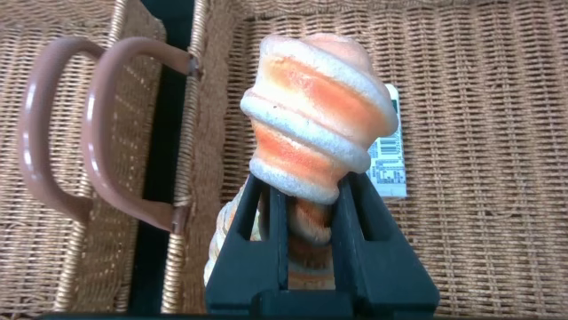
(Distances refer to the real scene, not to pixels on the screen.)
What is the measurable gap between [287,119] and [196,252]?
14.2 centimetres

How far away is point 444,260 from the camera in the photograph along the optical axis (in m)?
0.215

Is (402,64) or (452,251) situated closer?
(452,251)

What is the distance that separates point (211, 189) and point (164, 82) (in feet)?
0.434

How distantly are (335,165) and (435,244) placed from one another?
17.4 centimetres

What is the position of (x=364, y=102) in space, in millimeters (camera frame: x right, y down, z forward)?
(25, -18, 88)

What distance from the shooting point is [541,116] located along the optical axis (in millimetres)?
226

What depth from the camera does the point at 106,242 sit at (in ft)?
0.707

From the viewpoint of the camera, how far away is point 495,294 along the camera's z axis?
204 mm

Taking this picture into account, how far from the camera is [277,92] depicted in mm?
90

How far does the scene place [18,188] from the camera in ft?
0.860

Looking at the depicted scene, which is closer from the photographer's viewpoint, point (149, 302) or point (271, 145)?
point (271, 145)

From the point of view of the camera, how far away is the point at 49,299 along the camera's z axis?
23.8 cm

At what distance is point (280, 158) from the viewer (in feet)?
0.301

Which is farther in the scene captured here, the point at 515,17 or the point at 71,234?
the point at 515,17

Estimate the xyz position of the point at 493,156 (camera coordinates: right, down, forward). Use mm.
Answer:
(167, -5, 225)

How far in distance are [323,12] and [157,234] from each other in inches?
9.91
